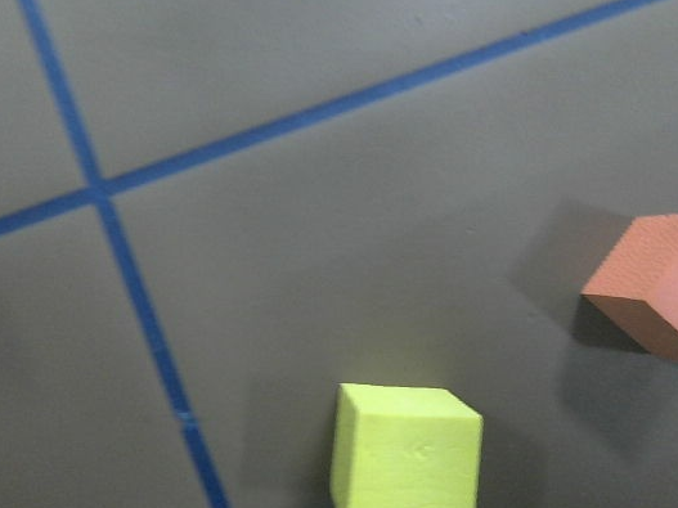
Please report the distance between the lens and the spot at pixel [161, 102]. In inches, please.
12
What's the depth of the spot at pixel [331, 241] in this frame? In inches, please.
12
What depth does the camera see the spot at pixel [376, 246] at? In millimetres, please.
320
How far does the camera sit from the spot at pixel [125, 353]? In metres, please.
0.30
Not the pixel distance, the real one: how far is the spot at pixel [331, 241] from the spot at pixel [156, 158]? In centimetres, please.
10
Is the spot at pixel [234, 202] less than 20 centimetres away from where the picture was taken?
no
